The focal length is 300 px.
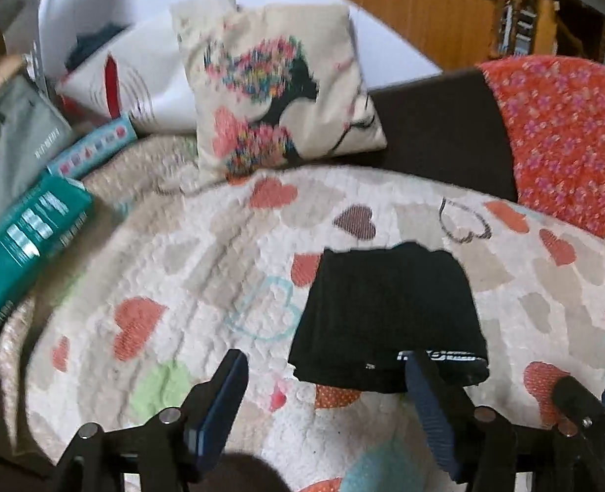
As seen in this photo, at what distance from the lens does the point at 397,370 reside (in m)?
0.28

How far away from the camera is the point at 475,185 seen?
574 millimetres

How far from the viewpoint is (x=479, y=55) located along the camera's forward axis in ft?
1.66

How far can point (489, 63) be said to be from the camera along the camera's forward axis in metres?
0.43

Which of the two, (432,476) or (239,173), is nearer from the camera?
(432,476)

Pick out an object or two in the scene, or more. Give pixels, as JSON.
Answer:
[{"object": "teal cardboard box", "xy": [18, 253]}]

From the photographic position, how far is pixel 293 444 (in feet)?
0.80

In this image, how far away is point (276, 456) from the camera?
0.24 metres

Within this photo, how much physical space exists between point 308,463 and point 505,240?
0.45 metres

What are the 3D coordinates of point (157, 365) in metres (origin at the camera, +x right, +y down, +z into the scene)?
(-0.167, 0.130, 0.296)

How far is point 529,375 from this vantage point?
0.26 meters

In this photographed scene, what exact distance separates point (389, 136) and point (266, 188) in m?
0.28

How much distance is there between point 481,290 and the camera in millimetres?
359

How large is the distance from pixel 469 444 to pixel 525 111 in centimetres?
63.3

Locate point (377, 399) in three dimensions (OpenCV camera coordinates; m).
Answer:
(0.074, 0.153, 0.271)

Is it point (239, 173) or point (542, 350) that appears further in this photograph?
point (239, 173)

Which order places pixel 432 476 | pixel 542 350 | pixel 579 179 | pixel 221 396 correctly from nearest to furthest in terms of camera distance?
pixel 221 396 < pixel 432 476 < pixel 542 350 < pixel 579 179

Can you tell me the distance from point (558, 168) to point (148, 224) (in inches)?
31.54
